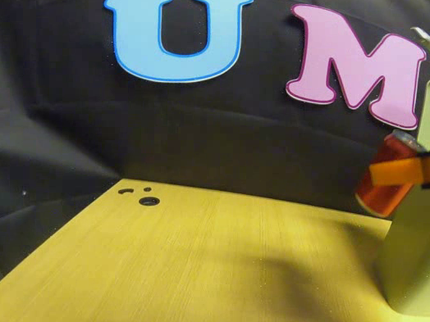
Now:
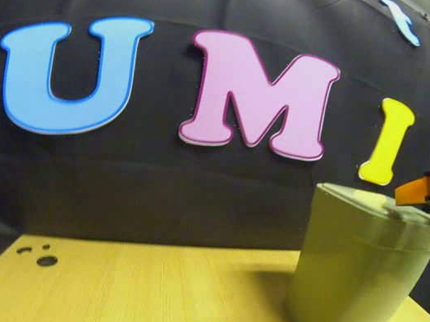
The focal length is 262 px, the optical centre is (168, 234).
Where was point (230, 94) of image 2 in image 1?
[331, 60]
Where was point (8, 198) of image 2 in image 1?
[115, 143]
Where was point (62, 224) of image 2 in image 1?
[165, 170]
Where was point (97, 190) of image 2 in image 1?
[205, 139]
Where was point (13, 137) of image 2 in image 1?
[124, 86]
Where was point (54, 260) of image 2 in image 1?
[156, 201]
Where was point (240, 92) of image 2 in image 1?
[340, 59]
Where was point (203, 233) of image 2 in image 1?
[303, 191]
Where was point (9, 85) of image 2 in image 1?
[119, 39]
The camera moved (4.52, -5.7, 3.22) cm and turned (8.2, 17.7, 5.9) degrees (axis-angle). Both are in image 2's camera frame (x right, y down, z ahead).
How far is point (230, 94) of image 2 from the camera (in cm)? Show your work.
In image 1: (331, 60)
Lens distortion: too large to triangulate
Depth by eye ~ 47.6 cm
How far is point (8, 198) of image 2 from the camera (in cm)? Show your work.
In image 1: (115, 143)
Lens distortion: too large to triangulate
Depth by eye ~ 58.6 cm
